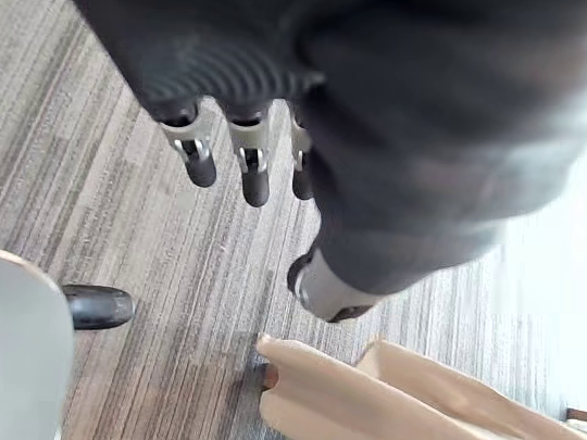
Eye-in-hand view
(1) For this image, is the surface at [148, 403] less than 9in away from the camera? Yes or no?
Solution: No
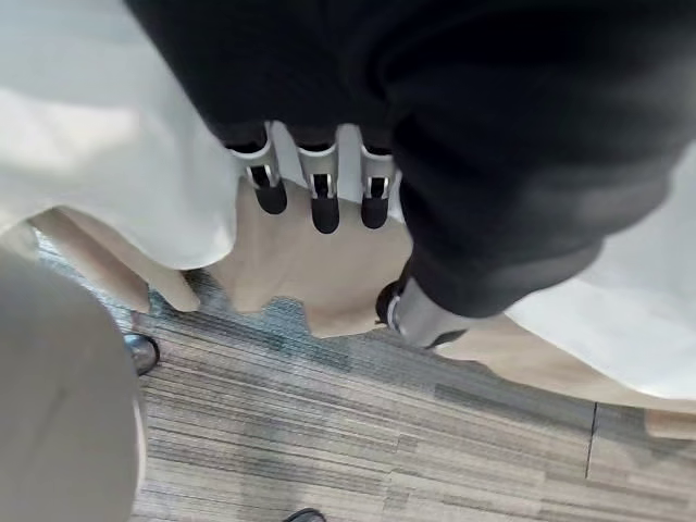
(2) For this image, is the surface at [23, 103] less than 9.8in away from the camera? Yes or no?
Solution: Yes
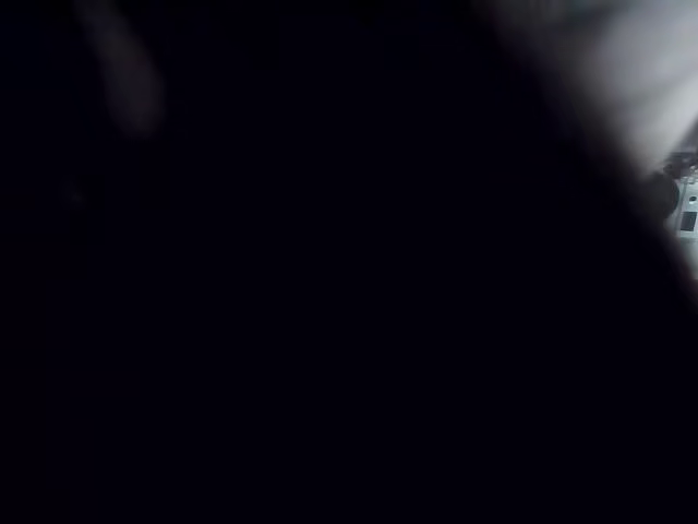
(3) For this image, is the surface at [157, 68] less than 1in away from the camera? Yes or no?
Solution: No
